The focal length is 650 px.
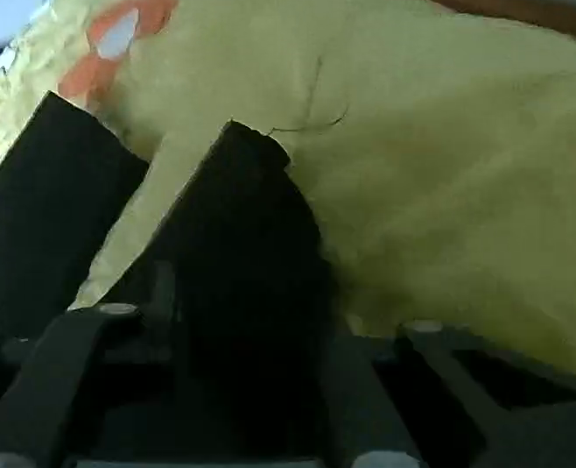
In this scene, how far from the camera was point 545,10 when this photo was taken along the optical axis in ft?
2.362

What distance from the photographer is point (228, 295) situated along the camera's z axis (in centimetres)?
14.1

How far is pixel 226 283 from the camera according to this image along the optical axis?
14.3cm

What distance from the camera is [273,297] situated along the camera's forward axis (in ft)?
0.463

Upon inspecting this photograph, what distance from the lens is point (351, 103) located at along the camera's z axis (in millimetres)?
181

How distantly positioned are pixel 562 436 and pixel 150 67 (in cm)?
27.3

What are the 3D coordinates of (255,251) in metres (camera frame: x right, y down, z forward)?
(-0.007, 0.004, 0.150)

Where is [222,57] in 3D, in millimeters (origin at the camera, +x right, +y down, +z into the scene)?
(-25, -70, 252)

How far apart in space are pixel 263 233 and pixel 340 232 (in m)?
0.021

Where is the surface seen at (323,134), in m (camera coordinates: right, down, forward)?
(0.010, -0.028, 0.182)

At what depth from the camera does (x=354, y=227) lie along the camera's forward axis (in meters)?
0.162

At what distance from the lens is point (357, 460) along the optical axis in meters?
0.063

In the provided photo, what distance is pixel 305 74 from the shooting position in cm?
20.3

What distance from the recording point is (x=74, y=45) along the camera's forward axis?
0.414 m
